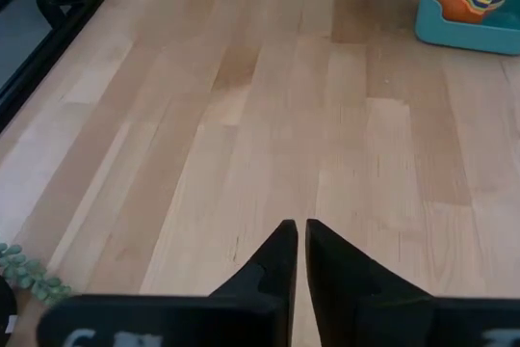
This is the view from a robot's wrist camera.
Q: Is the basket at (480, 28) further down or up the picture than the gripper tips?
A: up
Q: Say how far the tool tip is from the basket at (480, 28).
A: roughly 15.2 in
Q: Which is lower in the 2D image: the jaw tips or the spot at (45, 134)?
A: the jaw tips
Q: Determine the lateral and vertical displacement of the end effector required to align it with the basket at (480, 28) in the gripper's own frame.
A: 9.1 in to the right; 3.7 in up
